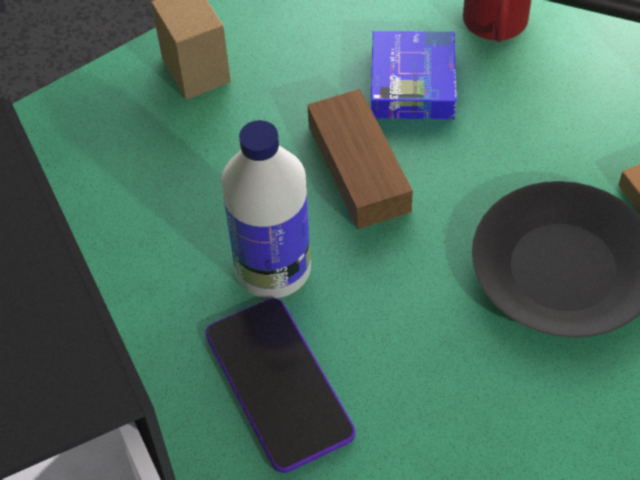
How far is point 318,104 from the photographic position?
46.00 inches

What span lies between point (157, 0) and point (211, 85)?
9.7cm

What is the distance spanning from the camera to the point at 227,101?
1.217 meters

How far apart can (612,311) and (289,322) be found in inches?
10.76

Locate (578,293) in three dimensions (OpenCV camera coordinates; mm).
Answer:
(223, 46, 1077)

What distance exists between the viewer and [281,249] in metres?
1.029

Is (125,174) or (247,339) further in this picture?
(125,174)

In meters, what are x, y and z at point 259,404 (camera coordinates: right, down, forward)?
(-0.049, 0.134, 1.021)

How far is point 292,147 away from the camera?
118.2cm

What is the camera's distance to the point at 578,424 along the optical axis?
1012 millimetres

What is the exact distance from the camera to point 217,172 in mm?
1168

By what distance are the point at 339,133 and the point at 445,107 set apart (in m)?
0.109

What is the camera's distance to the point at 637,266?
108.1 centimetres

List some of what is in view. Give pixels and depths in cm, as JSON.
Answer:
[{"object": "phone", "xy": [280, 385], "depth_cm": 103.0}]

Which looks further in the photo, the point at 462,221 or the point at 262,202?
the point at 462,221

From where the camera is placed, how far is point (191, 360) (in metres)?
1.055

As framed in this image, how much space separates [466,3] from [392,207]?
0.831 ft

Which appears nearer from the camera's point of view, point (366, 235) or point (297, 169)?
point (297, 169)
